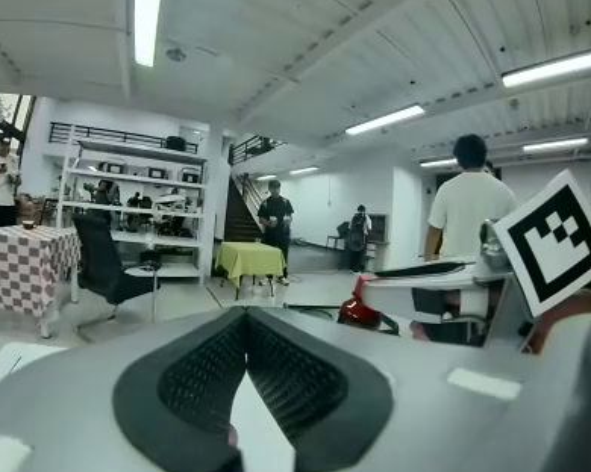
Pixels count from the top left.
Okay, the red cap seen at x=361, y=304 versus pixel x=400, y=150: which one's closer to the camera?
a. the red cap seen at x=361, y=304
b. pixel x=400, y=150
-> a. the red cap seen at x=361, y=304
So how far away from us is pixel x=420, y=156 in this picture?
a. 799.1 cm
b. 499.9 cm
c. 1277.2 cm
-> b. 499.9 cm
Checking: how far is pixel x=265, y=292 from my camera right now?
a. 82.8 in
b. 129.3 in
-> b. 129.3 in
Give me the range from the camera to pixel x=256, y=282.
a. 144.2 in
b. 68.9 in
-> a. 144.2 in
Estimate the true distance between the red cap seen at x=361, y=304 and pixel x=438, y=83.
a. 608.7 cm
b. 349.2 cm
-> b. 349.2 cm
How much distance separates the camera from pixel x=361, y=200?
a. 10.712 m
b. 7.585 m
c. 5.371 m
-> c. 5.371 m
